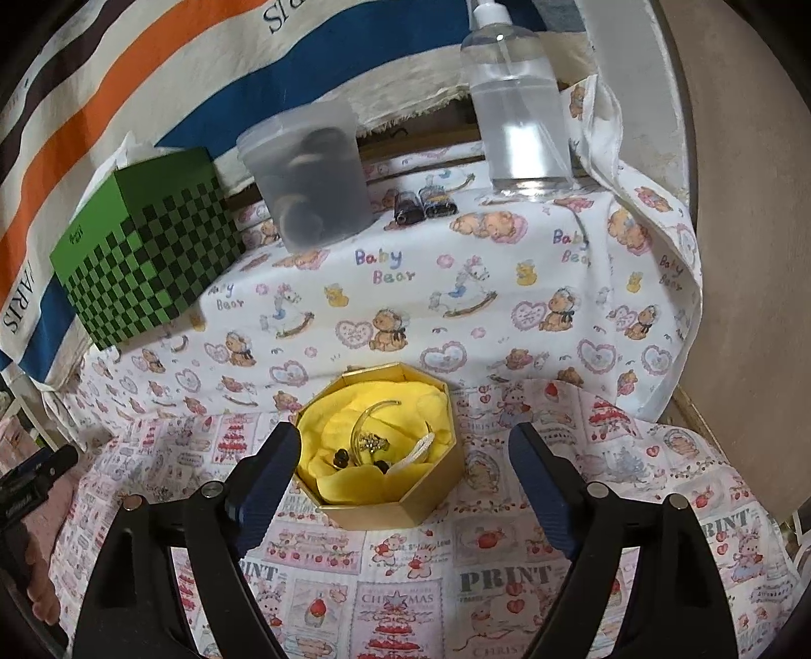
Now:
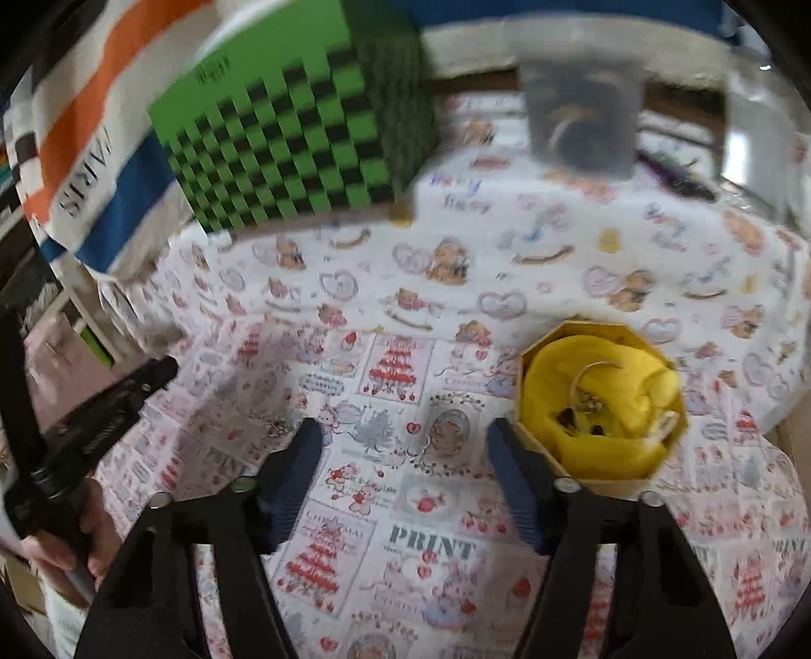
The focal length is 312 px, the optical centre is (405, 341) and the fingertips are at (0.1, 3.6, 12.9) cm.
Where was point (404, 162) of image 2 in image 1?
[189, 283]
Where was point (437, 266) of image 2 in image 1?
[233, 354]
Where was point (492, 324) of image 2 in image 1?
[293, 391]
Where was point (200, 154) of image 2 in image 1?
[83, 294]
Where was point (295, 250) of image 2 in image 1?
[154, 357]
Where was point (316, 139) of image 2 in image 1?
[130, 280]
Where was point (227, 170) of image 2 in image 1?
[97, 304]
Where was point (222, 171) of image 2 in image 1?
[95, 305]
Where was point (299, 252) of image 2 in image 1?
[157, 359]
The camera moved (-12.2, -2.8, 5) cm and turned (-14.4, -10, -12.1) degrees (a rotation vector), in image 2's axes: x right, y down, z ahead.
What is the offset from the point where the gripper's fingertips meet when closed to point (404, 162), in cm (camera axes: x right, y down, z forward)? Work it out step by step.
In image 1: (189, 283)
Lens distortion: too large to triangulate
Depth by eye ~ 16.2 cm
Right of the camera ~ -0.1 cm
Down from the camera ~ -10.5 cm
Offset = (right, down, depth) - fingertips = (-0.1, -10.5, 16.2) - (0.1, 3.6, 12.9) = (-0.2, -14.1, 3.3) cm
Between the fingers? no
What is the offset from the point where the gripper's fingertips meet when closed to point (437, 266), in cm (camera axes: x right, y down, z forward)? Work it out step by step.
In image 1: (233, 354)
Lens distortion: too large to triangulate
Depth by eye ~ 20.9 cm
Right of the camera = (x - centre x) * depth / focal length = (437 - 405) * 20.9 / 312 = 2.1 cm
Down from the camera = (y - centre y) * depth / focal length = (266 - 341) * 20.9 / 312 = -5.0 cm
Offset = (right, down, depth) - fingertips = (2.1, -5.0, 20.9) - (0.1, 3.6, 12.9) = (2.0, -8.6, 8.0) cm
Between the fingers? no
